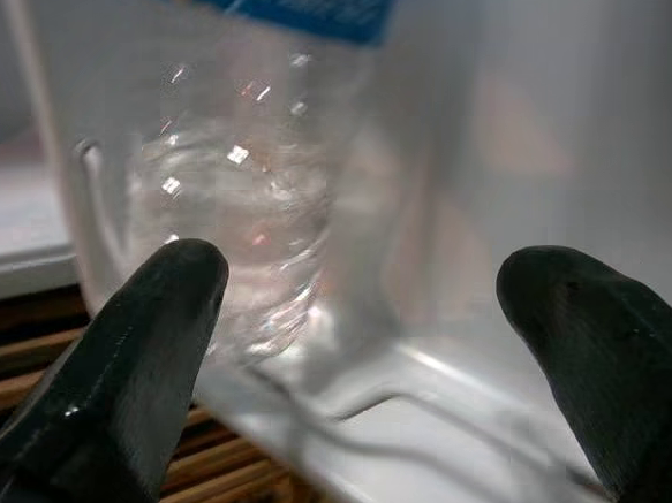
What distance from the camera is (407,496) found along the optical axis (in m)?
0.146

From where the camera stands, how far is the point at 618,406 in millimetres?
70

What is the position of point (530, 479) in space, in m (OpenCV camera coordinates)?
(0.063, 0.074, 0.153)

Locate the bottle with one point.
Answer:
[247, 187]

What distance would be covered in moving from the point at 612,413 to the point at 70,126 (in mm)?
157

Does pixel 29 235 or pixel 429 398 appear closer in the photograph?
pixel 429 398

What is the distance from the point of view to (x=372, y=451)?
0.515 ft

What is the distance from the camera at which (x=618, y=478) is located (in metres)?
0.072

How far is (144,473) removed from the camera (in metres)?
0.067

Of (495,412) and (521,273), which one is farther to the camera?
(495,412)

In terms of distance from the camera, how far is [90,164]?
14.9 cm

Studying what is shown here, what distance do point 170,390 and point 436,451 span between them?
114 mm

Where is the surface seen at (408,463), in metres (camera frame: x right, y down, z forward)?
(0.024, 0.070, 0.155)

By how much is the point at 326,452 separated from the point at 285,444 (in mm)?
14

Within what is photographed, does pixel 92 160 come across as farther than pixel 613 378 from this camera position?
Yes

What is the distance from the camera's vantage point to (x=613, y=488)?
0.243 feet

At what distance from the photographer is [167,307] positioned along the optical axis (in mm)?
73

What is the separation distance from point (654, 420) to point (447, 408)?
113 millimetres
